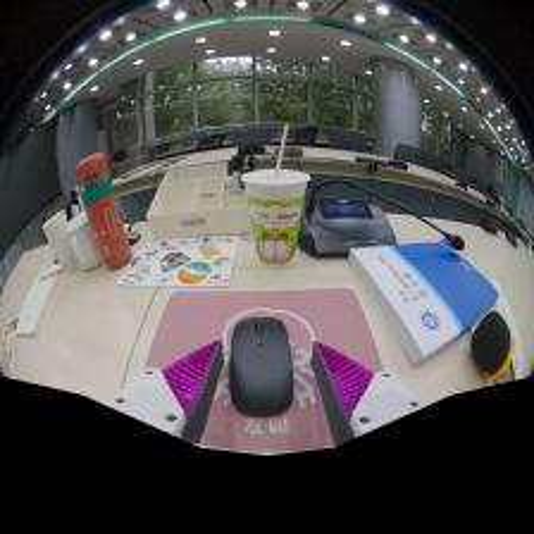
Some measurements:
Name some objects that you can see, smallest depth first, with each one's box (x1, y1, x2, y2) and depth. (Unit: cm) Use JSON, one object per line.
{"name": "blue and white book", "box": [348, 238, 498, 365], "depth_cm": 22.5}
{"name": "pink mouse pad", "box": [148, 288, 381, 453], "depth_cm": 24.0}
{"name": "paper cup with straw", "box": [243, 124, 310, 267], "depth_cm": 24.5}
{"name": "red thermos bottle", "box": [76, 153, 131, 269], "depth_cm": 28.8}
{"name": "white sticker sheet", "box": [117, 236, 238, 286], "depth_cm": 34.3}
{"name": "beige desk organizer", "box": [148, 174, 250, 238], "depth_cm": 40.1}
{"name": "black conference microphone", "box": [355, 155, 408, 172], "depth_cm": 125.8}

